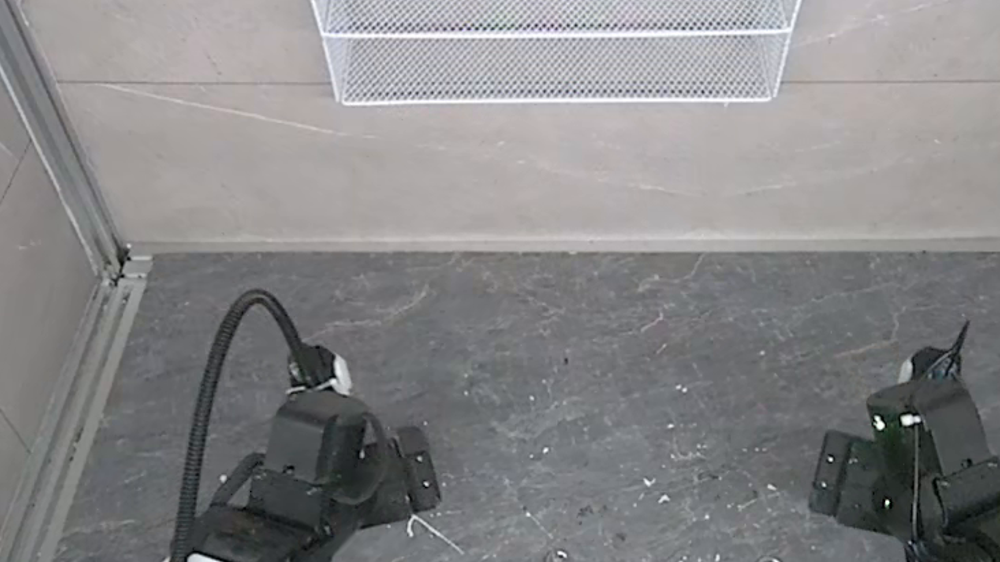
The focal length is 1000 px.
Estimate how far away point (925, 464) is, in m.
0.65
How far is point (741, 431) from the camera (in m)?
1.07
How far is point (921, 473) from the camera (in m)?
0.64
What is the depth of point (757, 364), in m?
1.12
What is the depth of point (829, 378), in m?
1.11
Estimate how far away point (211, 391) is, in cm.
61.7
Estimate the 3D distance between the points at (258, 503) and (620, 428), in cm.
49.1
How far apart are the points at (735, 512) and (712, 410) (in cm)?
12.3
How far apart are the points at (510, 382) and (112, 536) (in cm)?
43.3
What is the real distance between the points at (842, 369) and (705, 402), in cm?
16.6
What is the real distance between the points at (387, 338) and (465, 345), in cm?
9.0
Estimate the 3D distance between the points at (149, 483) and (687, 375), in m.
0.58
